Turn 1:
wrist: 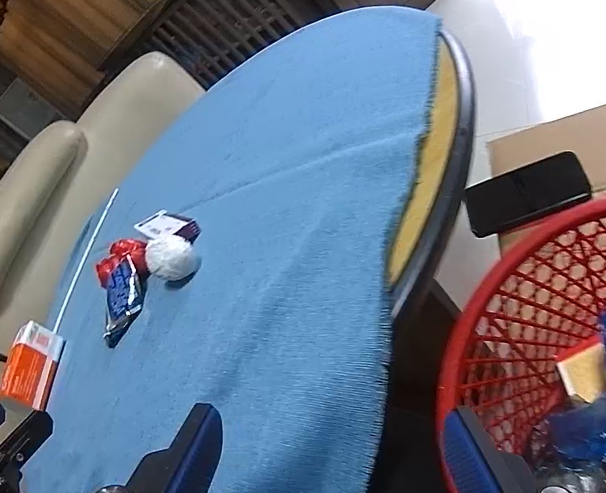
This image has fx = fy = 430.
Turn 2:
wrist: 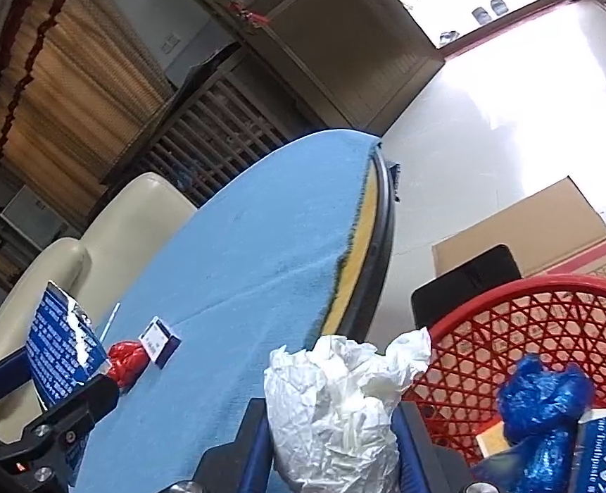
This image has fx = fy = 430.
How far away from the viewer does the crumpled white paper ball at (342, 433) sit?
9.8cm

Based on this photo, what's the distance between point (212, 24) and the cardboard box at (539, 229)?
271.8cm

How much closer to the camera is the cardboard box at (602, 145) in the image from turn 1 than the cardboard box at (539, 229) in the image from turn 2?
8.5cm

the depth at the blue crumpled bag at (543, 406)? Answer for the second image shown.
23.6cm

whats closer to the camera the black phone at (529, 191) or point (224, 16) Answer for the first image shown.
the black phone at (529, 191)

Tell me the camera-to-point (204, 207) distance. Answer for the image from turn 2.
100.2cm

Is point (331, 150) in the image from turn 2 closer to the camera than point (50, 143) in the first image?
yes

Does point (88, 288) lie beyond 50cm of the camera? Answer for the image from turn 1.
yes

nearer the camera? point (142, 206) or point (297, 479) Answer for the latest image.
point (297, 479)

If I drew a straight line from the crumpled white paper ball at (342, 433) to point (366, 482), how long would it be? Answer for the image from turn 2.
1.4cm

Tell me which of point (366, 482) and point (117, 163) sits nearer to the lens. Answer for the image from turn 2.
point (366, 482)

